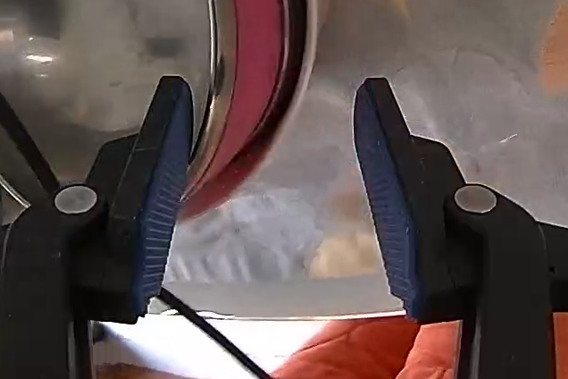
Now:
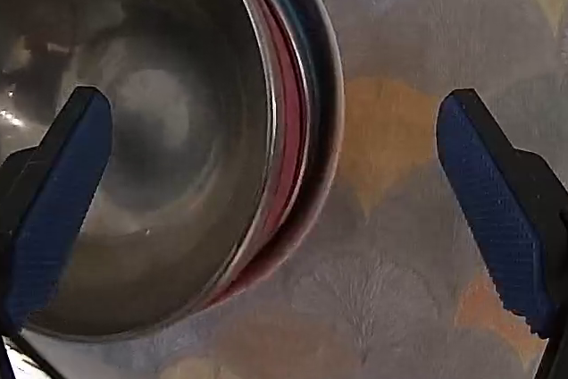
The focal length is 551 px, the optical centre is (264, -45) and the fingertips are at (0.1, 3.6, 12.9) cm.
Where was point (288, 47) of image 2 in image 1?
out of view
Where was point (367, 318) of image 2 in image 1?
[459, 120]
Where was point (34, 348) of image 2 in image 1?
[177, 297]
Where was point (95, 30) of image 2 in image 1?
out of view
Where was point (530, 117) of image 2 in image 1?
out of view
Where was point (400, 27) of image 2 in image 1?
out of view
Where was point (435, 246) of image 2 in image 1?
[482, 15]
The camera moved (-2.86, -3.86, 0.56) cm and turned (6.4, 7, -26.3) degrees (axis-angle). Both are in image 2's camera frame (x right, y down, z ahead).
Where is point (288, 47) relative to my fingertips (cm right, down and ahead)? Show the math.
Match in image 1: out of view, so can't triangulate
Depth ≈ 13.4 cm
Right of the camera = (x − centre x) × depth / focal length = (288 − 264) × 13.4 / 551 = 0.6 cm
Down from the camera = (y − centre y) × depth / focal length = (47 − (-45)) × 13.4 / 551 = 2.2 cm
Offset = (right, down, depth) − fingertips = (0.6, 2.2, 13.4) − (0.1, 3.6, 12.9) = (0.5, -1.4, 0.5) cm
If I closed now, would that point be between the fingertips? maybe
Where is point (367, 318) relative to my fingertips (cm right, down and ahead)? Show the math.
Match in image 1: (459, 120)
Lens distortion: too large to triangulate
Depth ≈ 17.2 cm
Right of the camera ≈ 3.9 cm
Down from the camera ≈ 13.7 cm
Offset = (right, down, depth) − fingertips = (3.9, 13.7, 17.2) − (0.1, 3.6, 12.9) = (3.8, 10.1, 4.3) cm
If I closed now, would that point be between the fingertips? no
